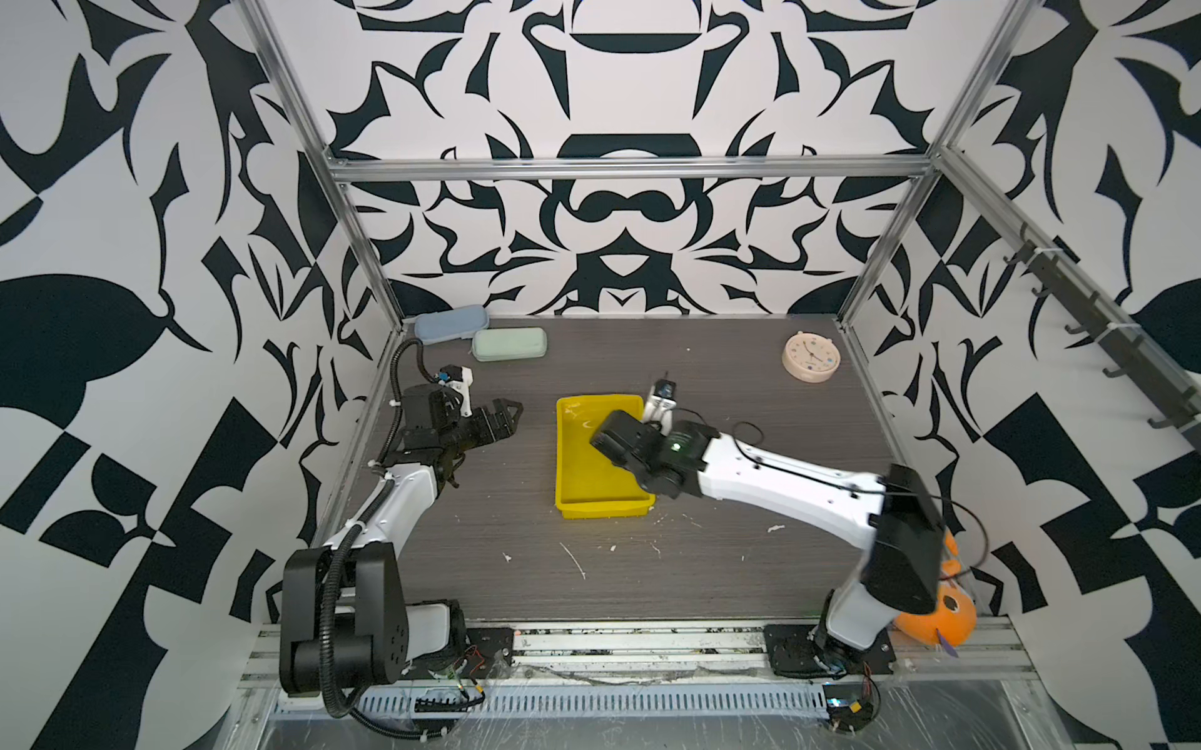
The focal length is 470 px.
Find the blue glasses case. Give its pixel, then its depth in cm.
(461, 322), 118.3 cm
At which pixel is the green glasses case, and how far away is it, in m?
(488, 346), 1.145 m
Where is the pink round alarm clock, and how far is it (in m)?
(810, 357), 1.122 m
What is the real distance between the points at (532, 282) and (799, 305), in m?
0.697
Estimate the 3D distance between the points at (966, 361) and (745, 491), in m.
0.639
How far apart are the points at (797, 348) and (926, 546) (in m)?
0.709
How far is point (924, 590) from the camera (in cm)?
43.6
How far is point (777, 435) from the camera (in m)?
0.634
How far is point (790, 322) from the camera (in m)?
1.252
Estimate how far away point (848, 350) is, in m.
1.209
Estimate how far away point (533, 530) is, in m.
0.891
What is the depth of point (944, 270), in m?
0.934
